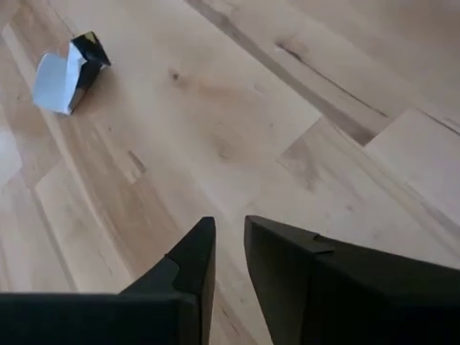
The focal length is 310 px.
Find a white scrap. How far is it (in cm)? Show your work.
Position in the image: (68, 74)
Endpoints: (47, 53), (90, 89)
Span in pixels = sqrt((90 - 47)^2 + (89 - 53)^2) = 56 px
Actual span: about 5.2 cm
Distance = focal length * actual span / span in pixels = 310 * 5.2 / 56 = 28.8 cm
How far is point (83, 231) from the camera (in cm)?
25.9
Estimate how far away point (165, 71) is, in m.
0.261
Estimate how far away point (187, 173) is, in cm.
22.7
